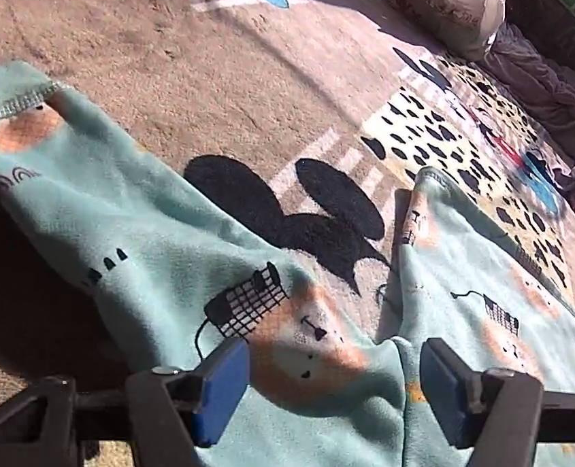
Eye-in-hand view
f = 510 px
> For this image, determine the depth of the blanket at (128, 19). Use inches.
approximately 13.5 inches
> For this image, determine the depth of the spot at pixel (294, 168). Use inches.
approximately 13.4 inches
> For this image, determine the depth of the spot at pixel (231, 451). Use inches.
approximately 6.9 inches
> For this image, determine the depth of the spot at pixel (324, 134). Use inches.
approximately 15.7 inches
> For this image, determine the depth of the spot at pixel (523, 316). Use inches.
approximately 14.9 inches
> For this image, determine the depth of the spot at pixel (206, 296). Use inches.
approximately 8.2 inches
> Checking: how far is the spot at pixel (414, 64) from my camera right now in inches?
approximately 31.2 inches
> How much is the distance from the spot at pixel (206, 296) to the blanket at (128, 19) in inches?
approximately 9.7 inches
